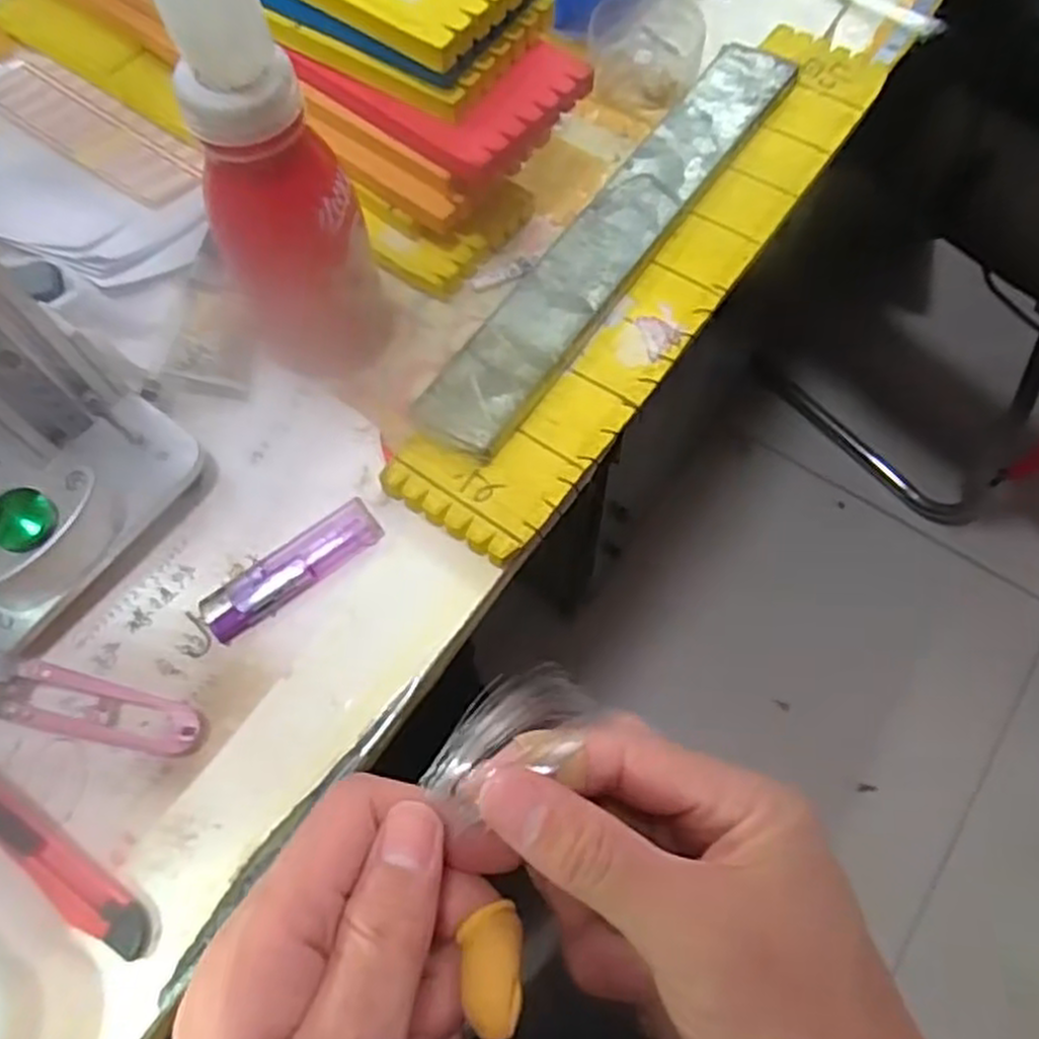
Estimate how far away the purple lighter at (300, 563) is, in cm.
32.0
